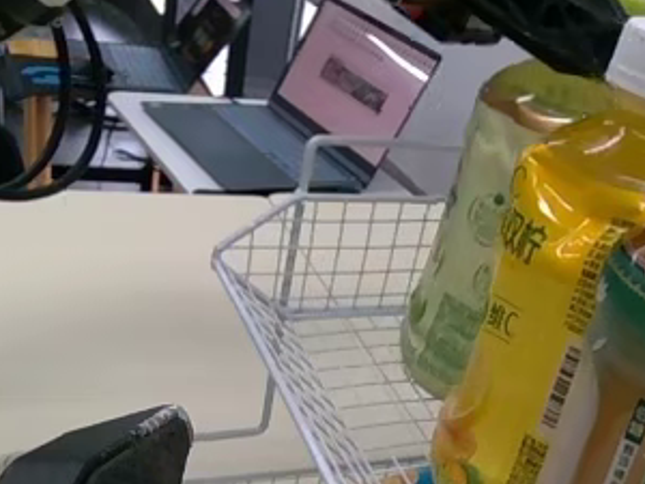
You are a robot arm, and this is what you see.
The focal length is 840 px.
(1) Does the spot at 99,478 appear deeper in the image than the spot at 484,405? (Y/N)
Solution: N.
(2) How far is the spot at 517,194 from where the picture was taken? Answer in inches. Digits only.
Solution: 8.8
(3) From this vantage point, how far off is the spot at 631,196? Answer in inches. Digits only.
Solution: 8.1
